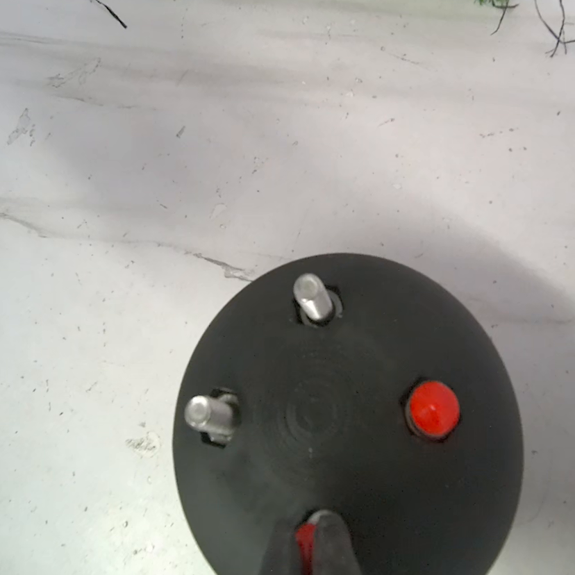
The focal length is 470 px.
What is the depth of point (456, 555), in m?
0.12
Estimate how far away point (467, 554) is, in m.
0.12
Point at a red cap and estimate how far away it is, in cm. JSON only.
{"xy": [431, 404], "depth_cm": 10.5}
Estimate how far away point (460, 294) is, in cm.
24.0
